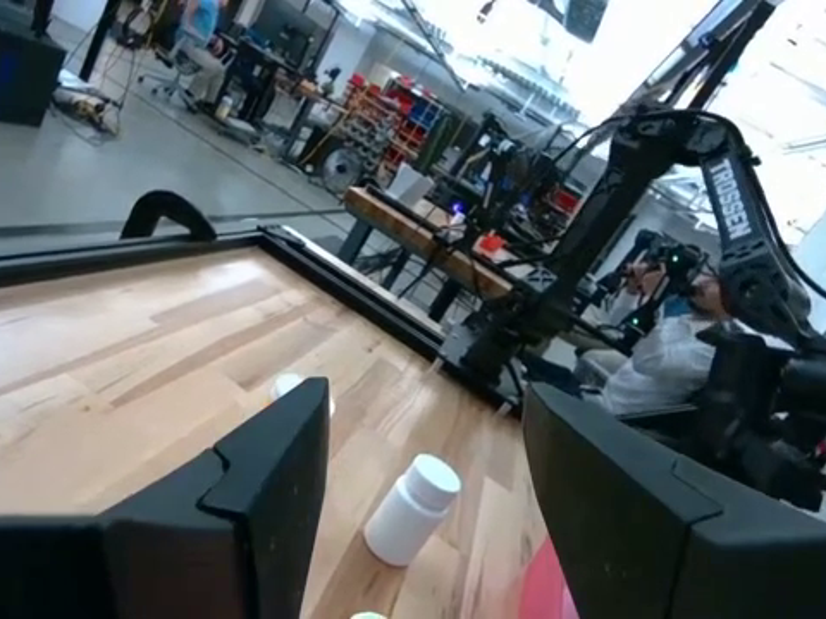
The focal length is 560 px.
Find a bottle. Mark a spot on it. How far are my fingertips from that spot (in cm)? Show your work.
Where the fingertips would meet: pixel (435, 412), depth ~ 11.0 cm
Bottle: pixel (412, 509), depth ~ 36.4 cm
Forward = object depth - fingertip depth = 36.4 - 11.0 = 25.4 cm
Right of the fingertips ~ 0.8 cm
Down from the fingertips ~ 10.9 cm
Total distance = sqrt(forward**2 + right**2 + down**2) = sqrt(25.4**2 + 0.8**2 + 10.9**2) = 27.7 cm
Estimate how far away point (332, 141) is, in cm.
520.1
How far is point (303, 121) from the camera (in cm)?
519.8
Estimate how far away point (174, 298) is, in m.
0.546
